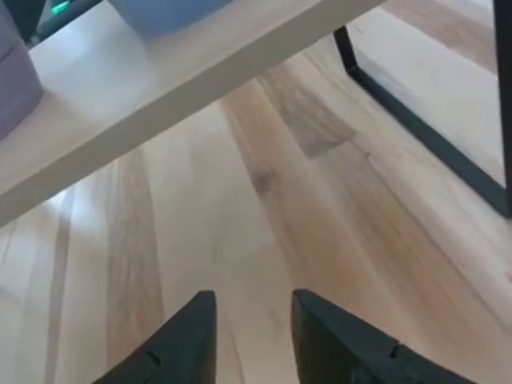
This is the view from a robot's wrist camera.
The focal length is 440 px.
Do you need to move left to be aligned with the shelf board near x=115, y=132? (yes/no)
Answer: yes
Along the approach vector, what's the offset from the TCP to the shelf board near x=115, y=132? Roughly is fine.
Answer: 7 cm forward.
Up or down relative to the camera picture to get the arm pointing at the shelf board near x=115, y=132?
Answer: Up, in the camera frame.
